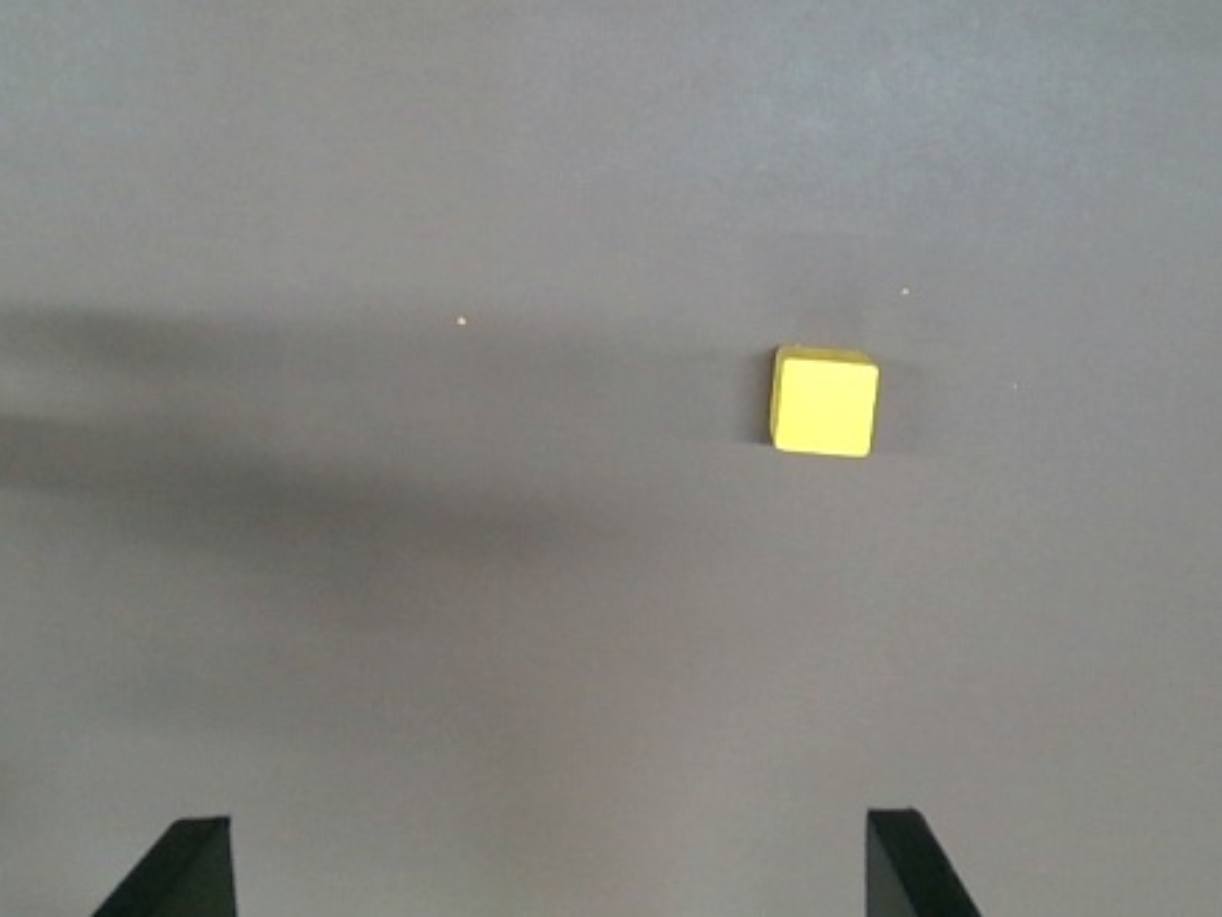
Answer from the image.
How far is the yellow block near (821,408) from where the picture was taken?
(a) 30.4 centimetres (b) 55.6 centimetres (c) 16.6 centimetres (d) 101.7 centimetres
(b)
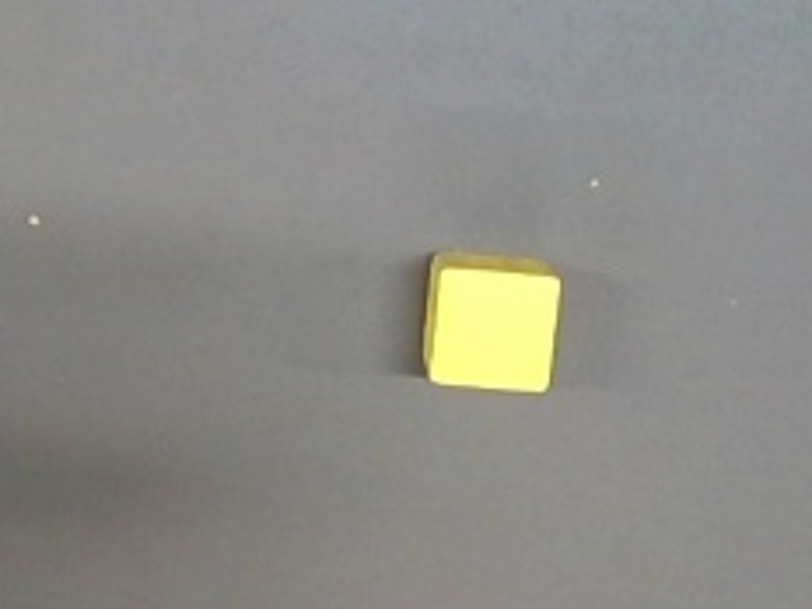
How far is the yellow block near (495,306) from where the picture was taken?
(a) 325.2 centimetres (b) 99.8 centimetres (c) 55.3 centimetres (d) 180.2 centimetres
(c)
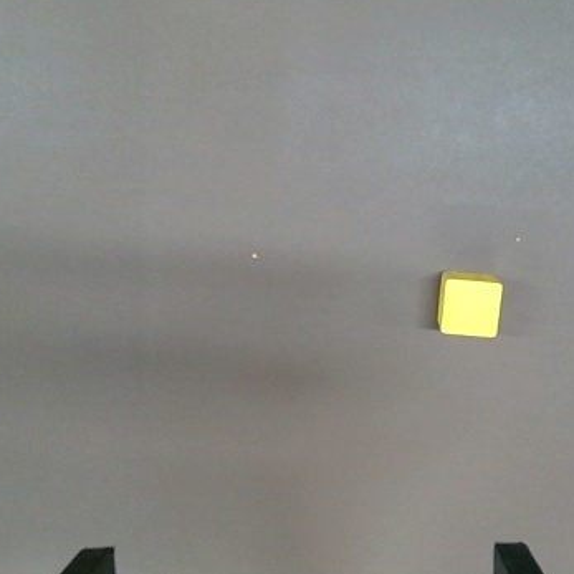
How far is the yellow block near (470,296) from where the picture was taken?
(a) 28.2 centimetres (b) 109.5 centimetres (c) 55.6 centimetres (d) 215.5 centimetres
(c)
